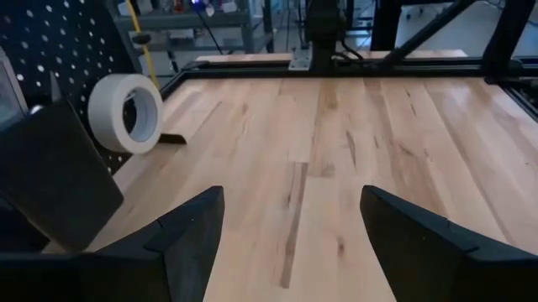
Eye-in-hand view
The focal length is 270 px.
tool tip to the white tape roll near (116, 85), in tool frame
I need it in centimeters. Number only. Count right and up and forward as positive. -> (-21.2, 1.9, 26.3)
